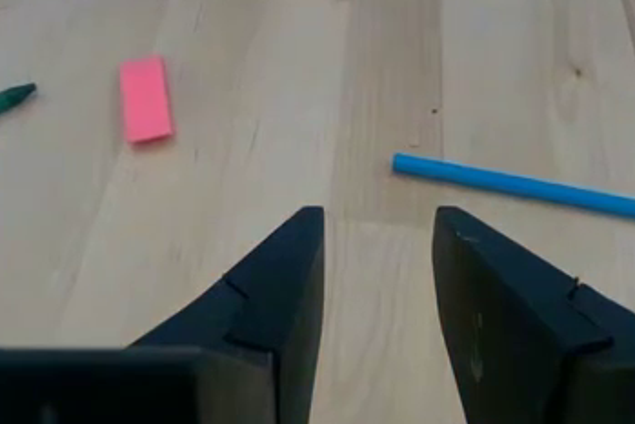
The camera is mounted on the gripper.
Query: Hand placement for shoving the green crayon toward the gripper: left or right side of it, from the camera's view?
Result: left
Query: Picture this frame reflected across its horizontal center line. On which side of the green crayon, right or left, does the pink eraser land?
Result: right
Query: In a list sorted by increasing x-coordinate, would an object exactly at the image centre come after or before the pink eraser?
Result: after
